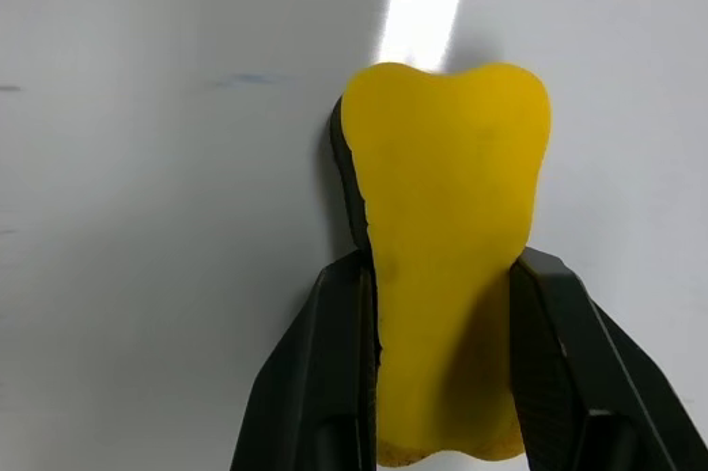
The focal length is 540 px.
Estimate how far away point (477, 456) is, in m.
0.09
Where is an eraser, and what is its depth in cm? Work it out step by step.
Location: (443, 288)
Edges: (445, 75), (445, 449)
Span in pixels = 449 - 75 = 374 px
Actual span: about 6.2 cm
Depth = focal length * actual span / span in pixels = 540 * 6.2 / 374 = 9.0 cm
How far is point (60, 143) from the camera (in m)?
0.09
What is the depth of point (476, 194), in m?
0.09
